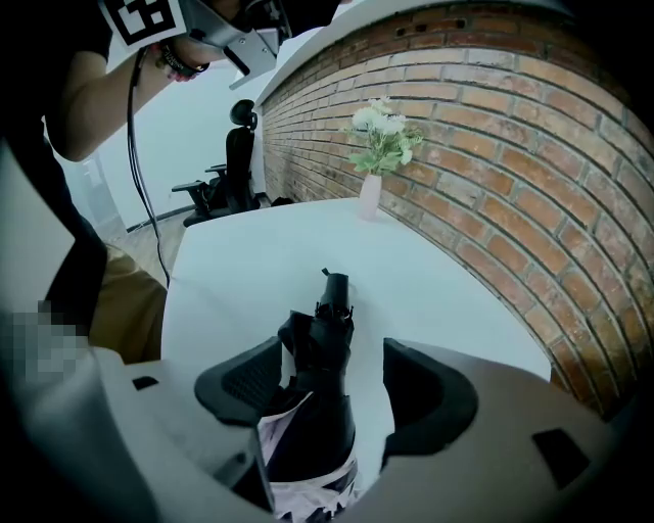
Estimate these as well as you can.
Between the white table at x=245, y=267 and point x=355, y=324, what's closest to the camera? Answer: Point x=355, y=324
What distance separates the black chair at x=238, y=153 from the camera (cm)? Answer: About 75 centimeters
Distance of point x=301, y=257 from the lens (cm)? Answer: About 30 centimeters
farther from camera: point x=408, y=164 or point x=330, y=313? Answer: Point x=408, y=164
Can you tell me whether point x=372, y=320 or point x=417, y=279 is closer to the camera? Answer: Point x=372, y=320
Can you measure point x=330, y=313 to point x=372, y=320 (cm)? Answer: About 9 centimeters
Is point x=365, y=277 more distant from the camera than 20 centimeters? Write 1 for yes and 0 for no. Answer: 1
